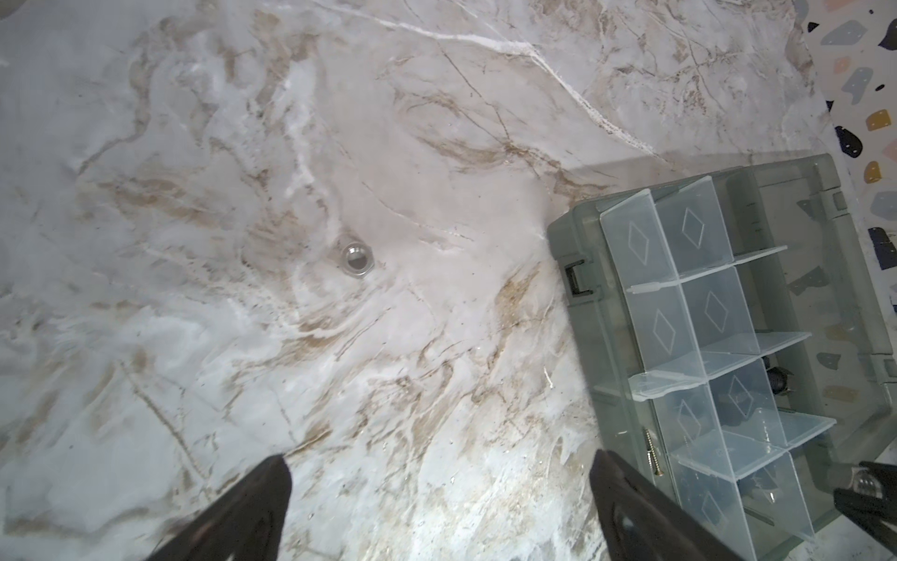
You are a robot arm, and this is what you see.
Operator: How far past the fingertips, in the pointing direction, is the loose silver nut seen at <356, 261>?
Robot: around 16.9 cm
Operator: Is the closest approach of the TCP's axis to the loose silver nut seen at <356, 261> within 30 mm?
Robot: no
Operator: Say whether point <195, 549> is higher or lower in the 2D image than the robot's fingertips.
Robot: lower
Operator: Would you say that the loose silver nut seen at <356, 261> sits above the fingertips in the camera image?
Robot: yes
